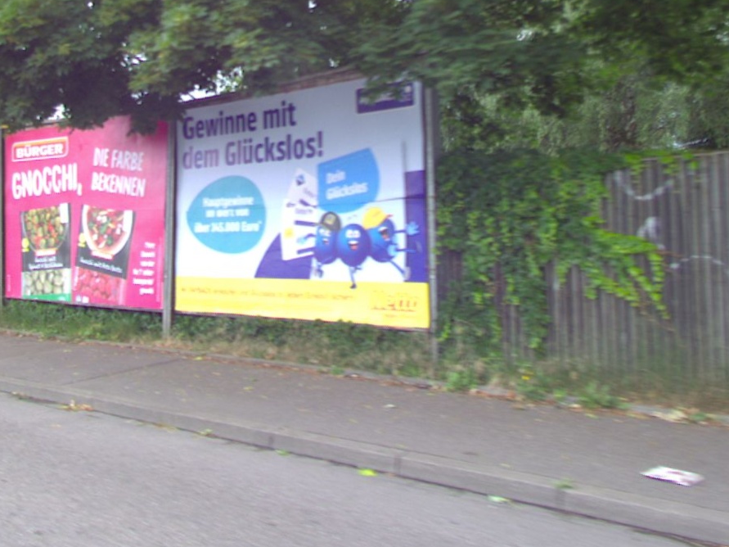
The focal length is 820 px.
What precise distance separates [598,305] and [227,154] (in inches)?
177

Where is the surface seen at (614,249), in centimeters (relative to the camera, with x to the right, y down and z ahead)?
(204, -21, 730)

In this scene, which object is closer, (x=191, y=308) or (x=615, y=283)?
(x=615, y=283)

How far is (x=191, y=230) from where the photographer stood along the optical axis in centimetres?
994

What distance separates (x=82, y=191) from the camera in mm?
11048

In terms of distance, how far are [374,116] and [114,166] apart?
13.7 feet

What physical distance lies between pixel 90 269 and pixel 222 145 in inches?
115

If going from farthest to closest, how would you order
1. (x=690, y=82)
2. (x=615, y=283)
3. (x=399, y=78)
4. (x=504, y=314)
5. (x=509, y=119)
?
(x=509, y=119), (x=690, y=82), (x=504, y=314), (x=615, y=283), (x=399, y=78)

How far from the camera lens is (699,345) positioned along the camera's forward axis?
6839mm

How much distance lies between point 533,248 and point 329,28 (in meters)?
2.62

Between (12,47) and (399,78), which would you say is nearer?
(399,78)

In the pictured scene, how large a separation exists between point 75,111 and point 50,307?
4.10 m

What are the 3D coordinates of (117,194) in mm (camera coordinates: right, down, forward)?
(-3324, -1018, 10649)

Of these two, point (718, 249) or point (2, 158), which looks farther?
point (2, 158)

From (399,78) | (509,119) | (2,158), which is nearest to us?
(399,78)

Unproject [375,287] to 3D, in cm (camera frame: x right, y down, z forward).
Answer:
(10, 13, 848)

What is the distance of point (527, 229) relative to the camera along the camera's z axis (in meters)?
7.67

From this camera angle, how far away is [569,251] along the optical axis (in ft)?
24.9

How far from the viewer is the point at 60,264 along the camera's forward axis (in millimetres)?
11288

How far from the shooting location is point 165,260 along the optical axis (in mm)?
10051

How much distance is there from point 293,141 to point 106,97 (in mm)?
2118

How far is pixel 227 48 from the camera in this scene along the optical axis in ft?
22.0

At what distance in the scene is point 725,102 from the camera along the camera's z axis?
24138 millimetres
